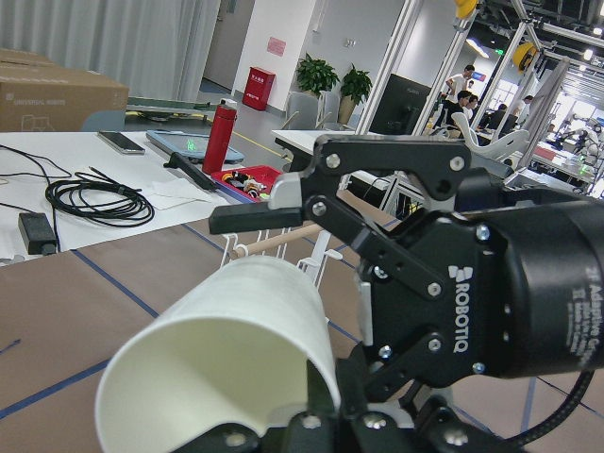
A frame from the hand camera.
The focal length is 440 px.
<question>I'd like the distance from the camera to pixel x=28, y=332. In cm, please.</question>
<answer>approximately 53.7 centimetres</answer>
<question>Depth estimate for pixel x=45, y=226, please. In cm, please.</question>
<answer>approximately 83.0 centimetres</answer>
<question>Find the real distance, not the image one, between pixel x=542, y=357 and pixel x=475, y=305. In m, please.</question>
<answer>approximately 0.030 metres</answer>
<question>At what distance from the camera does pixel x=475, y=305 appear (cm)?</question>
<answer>approximately 18.0 centimetres</answer>
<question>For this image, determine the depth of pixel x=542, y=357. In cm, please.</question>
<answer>approximately 16.3 centimetres</answer>
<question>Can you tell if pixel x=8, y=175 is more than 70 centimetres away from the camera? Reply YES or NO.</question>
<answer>YES</answer>
